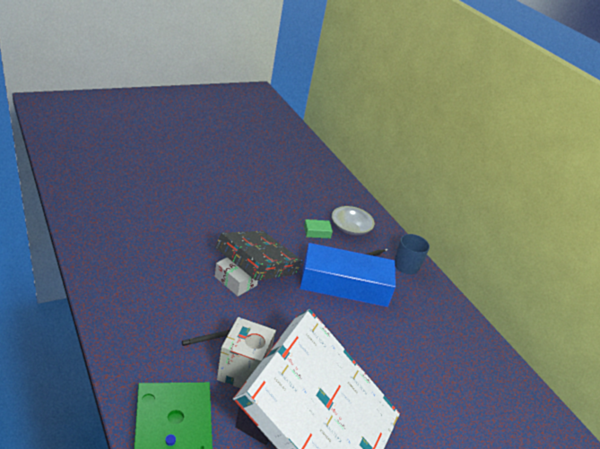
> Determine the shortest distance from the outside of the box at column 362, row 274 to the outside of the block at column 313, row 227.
3 in
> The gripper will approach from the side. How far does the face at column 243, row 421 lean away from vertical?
0°
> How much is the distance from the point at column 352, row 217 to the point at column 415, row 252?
7 in
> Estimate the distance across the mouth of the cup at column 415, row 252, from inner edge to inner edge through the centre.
2 in
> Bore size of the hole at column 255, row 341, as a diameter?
1 in
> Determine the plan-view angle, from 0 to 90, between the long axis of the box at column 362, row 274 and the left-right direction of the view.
6°
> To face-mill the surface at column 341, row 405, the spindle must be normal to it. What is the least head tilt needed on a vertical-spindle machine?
33°
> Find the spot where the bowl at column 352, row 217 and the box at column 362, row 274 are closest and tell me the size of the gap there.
4 in
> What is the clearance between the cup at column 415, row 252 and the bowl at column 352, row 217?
3 in
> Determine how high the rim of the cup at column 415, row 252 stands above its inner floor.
2 in
